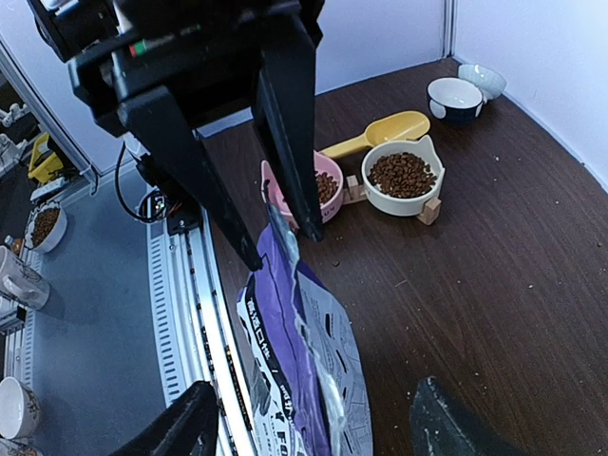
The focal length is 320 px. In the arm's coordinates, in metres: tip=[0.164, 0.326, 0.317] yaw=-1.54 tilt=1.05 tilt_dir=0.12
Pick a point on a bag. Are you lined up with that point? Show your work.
Bag: pixel (294, 332)
Where the gripper would land if lowered vertically: (353, 419)
Gap right in the picture ≈ -0.015 m
Gap up in the picture ≈ 0.036 m
Picture right, in the arm's axes = (cos(yaw), sin(yaw)) = (cos(-1.54), sin(-1.54)) = (0.031, -1.000)
Picture up, in the arm's axes = (-sin(yaw), cos(yaw)) = (1.000, 0.031)
Move = gap right × picture right + gap up × picture up = -0.015 × (0.031, -1.000) + 0.036 × (1.000, 0.031) = (0.036, 0.016) m
Target = tip + move = (0.164, 0.326) + (0.036, 0.016) = (0.200, 0.342) m
Length of the move = √(0.036² + 0.016²) = 0.039 m
Lined up (within 0.02 m)? 0.039 ≥ 0.02, so no
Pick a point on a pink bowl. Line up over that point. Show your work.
Pink bowl: pixel (328, 186)
Where the gripper would land if lowered vertically: (353, 419)
Gap right in the picture ≈ -0.013 m
Gap up in the picture ≈ 0.337 m
Picture right, in the arm's axes = (cos(yaw), sin(yaw)) = (cos(-1.54), sin(-1.54)) = (0.031, -1.000)
Picture up, in the arm's axes = (-sin(yaw), cos(yaw)) = (1.000, 0.031)
Move = gap right × picture right + gap up × picture up = -0.013 × (0.031, -1.000) + 0.337 × (1.000, 0.031) = (0.337, 0.023) m
Target = tip + move = (0.164, 0.326) + (0.337, 0.023) = (0.501, 0.349) m
Length of the move = √(0.337² + 0.023²) = 0.338 m
Lined up to begin with (within 0.02 m)? 0.338 ≥ 0.02, so no
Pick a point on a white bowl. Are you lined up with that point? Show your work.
White bowl: pixel (403, 173)
Where the gripper would land if lowered vertically: (353, 419)
Gap right in the picture ≈ 0.108 m
Gap up in the picture ≈ 0.342 m
Picture right, in the arm's axes = (cos(yaw), sin(yaw)) = (cos(-1.54), sin(-1.54)) = (0.031, -1.000)
Picture up, in the arm's axes = (-sin(yaw), cos(yaw)) = (1.000, 0.031)
Move = gap right × picture right + gap up × picture up = 0.108 × (0.031, -1.000) + 0.342 × (1.000, 0.031) = (0.345, -0.097) m
Target = tip + move = (0.164, 0.326) + (0.345, -0.097) = (0.509, 0.229) m
Length of the move = √(0.345² + (-0.097)²) = 0.358 m
Lined up (within 0.02 m)? 0.358 ≥ 0.02, so no
